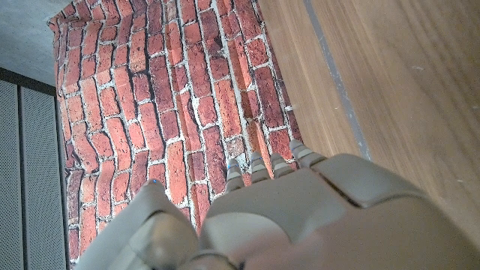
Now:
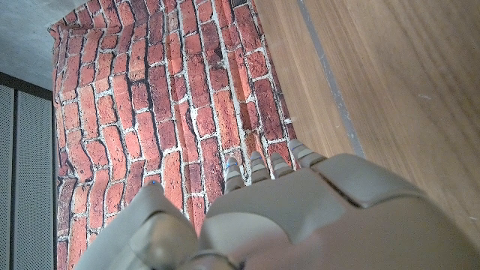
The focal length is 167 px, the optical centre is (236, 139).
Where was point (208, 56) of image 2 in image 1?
[208, 45]
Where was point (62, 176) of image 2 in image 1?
[69, 168]
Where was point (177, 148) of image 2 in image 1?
[180, 137]
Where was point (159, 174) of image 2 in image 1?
[163, 163]
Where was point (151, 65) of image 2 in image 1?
[151, 56]
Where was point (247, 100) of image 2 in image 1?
[247, 89]
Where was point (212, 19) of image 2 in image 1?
[211, 7]
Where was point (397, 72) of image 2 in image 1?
[392, 46]
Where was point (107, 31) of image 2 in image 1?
[106, 23]
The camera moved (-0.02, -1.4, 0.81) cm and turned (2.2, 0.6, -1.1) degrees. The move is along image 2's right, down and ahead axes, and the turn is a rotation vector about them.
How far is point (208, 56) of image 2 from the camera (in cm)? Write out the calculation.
In image 1: (208, 45)
Lens distortion: small, but non-square pixels can throw off triangulation
Estimated depth ≈ 58.8 cm
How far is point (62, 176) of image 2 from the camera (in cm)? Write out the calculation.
In image 1: (69, 168)
Lens distortion: small
Without the rotation = (69, 168) rotated by (-2.2, -0.6, 1.1) degrees = (64, 172)
Parallax in y = 172 − 176 = -4 px, too small to triangulate
Estimated depth ≈ 60.5 cm
